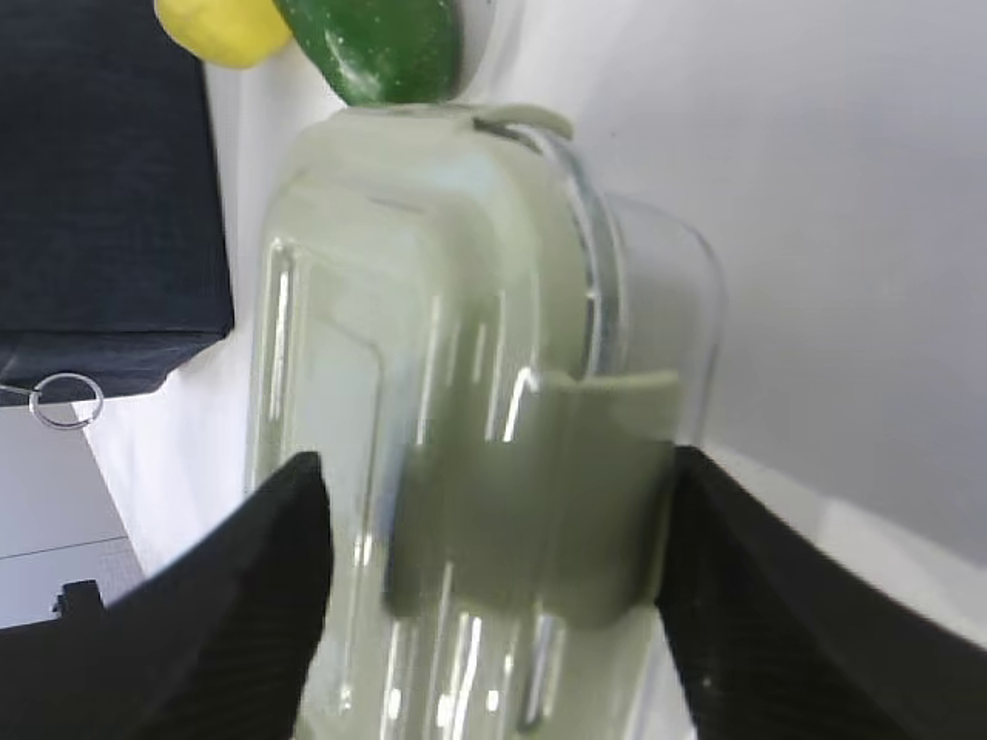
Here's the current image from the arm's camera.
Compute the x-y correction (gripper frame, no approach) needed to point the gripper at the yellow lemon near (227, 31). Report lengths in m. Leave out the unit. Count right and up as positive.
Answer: (-0.091, 0.061)
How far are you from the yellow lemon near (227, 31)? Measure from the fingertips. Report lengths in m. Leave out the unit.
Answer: 0.228
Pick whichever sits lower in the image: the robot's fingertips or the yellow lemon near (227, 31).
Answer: the robot's fingertips
